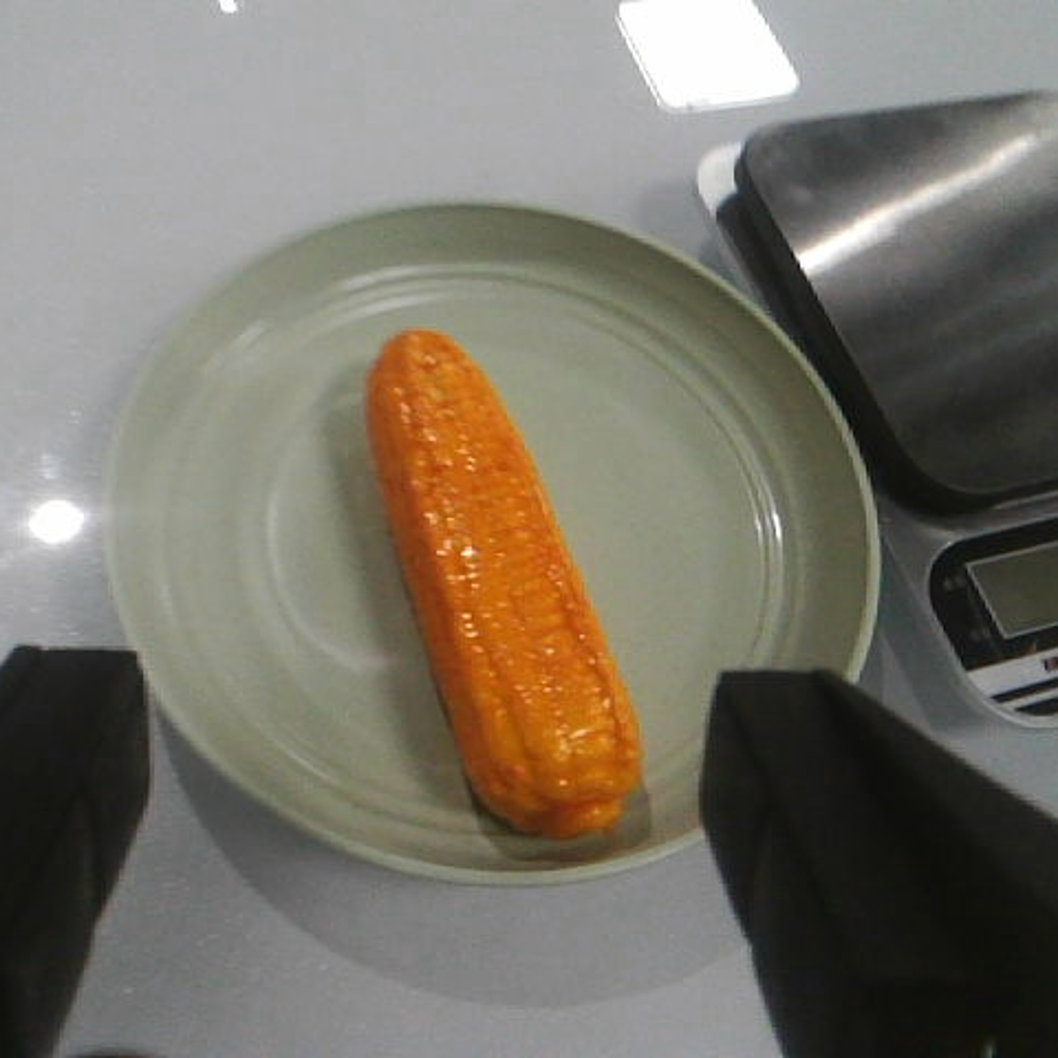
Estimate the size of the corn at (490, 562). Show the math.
Actual span ~ 13.0 cm
Edges: (415, 331), (579, 834)
Span in pixels = sqrt((579 - 415)**2 + (834 - 331)**2) = 529 px
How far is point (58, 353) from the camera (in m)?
0.316
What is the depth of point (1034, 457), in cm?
28.7
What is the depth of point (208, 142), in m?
0.365
